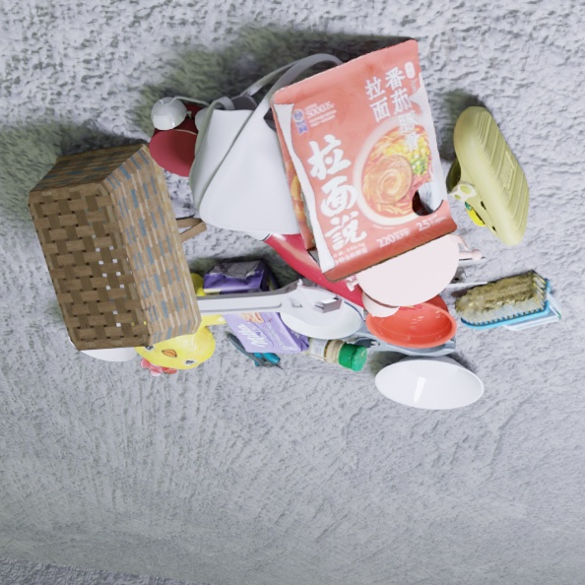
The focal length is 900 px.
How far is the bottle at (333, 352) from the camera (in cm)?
139.8
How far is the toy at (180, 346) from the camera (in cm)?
137.7
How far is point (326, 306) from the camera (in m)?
1.25
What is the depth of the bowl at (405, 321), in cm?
129.7
